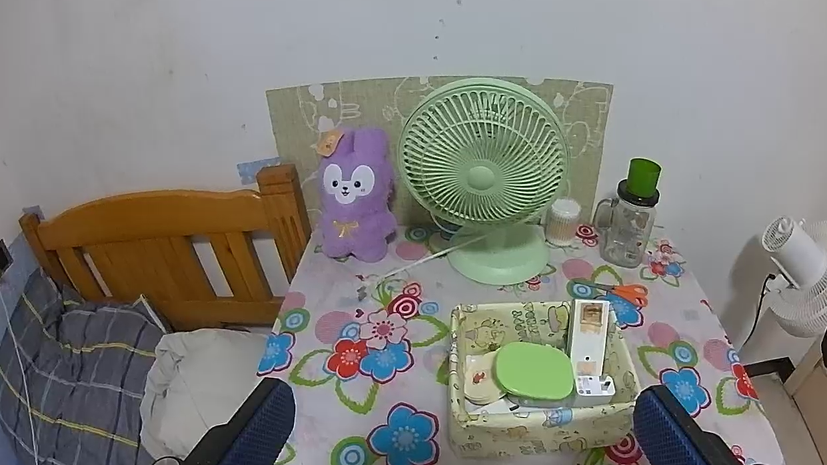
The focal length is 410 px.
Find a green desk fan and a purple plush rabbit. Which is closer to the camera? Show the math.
Green desk fan: pixel (484, 158), depth ≈ 47.1 cm
Purple plush rabbit: pixel (358, 221), depth ≈ 65.3 cm
Comparison: 47.1 < 65.3
Answer: green desk fan
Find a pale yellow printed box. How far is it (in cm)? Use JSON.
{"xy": [480, 326], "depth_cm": 49.3}
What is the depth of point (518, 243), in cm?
70.0
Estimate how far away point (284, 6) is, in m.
0.51
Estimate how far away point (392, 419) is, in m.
0.46
